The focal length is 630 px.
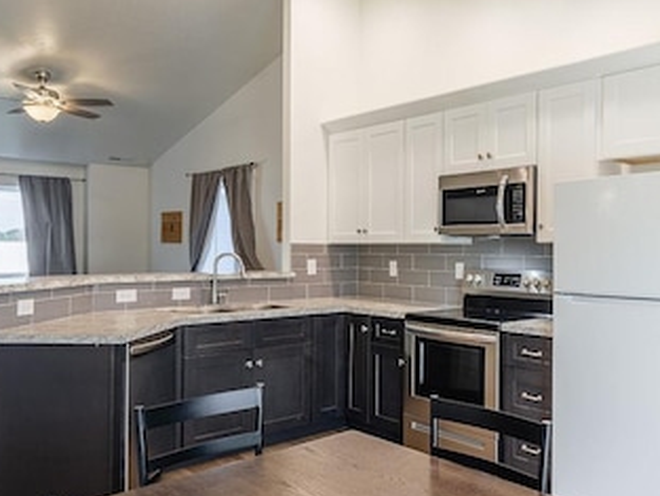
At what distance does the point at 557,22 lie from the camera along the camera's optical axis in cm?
384

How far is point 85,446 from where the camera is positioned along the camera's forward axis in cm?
302

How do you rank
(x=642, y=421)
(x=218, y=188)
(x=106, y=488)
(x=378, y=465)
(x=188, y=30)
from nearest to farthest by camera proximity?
(x=378, y=465), (x=642, y=421), (x=106, y=488), (x=188, y=30), (x=218, y=188)

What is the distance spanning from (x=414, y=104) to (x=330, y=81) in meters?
0.96

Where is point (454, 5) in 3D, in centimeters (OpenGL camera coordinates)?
(91, 175, -444)

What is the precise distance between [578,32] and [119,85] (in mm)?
4437

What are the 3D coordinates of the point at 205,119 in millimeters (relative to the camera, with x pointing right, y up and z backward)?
(-1373, 1469, -7383)

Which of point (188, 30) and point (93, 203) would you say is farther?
point (93, 203)

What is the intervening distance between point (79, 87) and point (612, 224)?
5360mm

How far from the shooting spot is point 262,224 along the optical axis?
6.41 meters

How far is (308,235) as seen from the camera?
4.83 metres

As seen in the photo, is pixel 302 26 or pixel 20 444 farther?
pixel 302 26

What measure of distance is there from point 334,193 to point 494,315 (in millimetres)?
1670

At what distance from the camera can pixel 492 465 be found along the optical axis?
167 cm

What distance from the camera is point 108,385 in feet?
9.91

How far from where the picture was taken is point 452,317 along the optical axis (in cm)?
364

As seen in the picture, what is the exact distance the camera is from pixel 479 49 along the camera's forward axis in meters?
4.30

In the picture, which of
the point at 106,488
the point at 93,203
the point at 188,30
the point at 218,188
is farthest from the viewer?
the point at 93,203

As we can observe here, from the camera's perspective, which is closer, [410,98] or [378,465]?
[378,465]

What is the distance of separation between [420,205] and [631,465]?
219 centimetres

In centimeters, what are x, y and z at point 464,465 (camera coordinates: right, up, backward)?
(38, -60, -170)

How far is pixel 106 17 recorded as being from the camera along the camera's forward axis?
515 cm

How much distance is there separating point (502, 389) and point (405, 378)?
74cm
